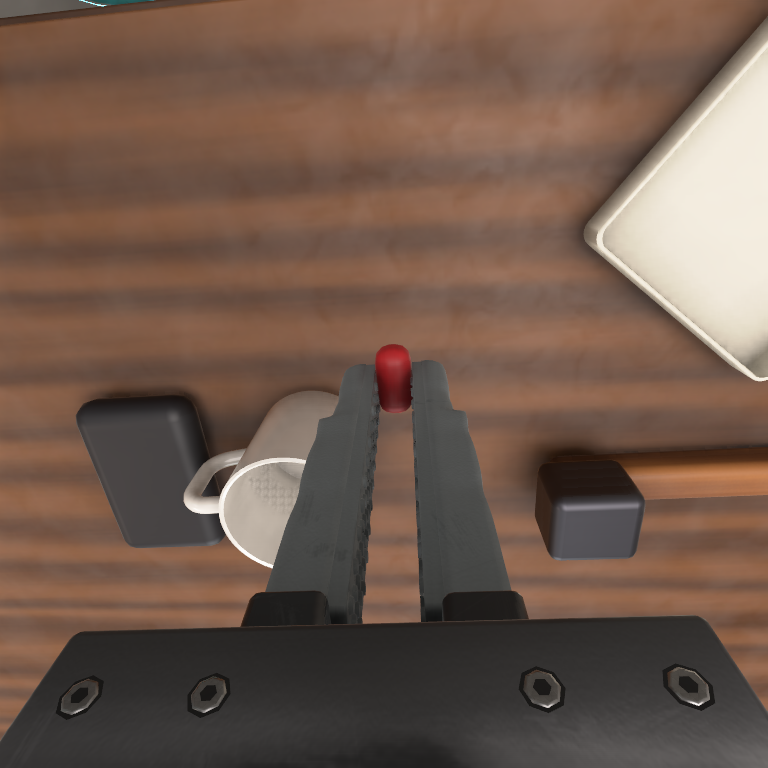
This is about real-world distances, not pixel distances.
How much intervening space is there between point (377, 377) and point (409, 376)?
0.035ft

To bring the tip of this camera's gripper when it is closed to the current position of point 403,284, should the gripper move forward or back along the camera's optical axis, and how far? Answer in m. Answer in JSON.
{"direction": "forward", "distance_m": 0.153}

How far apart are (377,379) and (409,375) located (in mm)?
11

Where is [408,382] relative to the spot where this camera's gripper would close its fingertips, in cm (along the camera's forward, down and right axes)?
(-1.2, -0.1, 0.4)

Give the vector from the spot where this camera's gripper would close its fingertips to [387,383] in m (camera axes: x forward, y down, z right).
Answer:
(-0.013, 0.000, -0.003)

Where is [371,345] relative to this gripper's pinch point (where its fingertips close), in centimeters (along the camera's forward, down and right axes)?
(17.2, -2.8, -1.3)

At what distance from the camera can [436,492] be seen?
3.86 inches

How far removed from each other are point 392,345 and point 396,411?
23 millimetres

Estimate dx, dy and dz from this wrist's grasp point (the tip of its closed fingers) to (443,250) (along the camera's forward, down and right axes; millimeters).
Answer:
(142, -88, 35)

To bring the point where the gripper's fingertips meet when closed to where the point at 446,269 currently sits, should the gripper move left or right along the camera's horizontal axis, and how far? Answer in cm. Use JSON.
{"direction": "right", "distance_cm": 3.8}

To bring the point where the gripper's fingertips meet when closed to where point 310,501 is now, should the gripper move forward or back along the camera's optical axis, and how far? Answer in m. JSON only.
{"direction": "back", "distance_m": 0.069}

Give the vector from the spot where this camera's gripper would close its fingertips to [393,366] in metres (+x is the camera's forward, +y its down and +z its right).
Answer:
(-0.016, -0.006, -0.001)

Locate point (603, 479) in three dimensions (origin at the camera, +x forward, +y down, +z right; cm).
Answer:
(31.9, 6.5, 14.8)

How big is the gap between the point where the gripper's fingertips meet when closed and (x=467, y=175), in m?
0.183

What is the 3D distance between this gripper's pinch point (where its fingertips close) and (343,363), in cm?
18.3

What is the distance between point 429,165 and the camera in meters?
0.289

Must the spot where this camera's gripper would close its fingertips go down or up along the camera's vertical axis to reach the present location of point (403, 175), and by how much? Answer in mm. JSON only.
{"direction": "up", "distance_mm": 129}

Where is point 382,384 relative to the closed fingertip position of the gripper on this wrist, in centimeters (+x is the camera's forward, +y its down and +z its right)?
(-1.2, 0.0, -0.5)

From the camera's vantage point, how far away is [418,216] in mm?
302

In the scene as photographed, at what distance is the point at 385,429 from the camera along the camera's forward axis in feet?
1.215
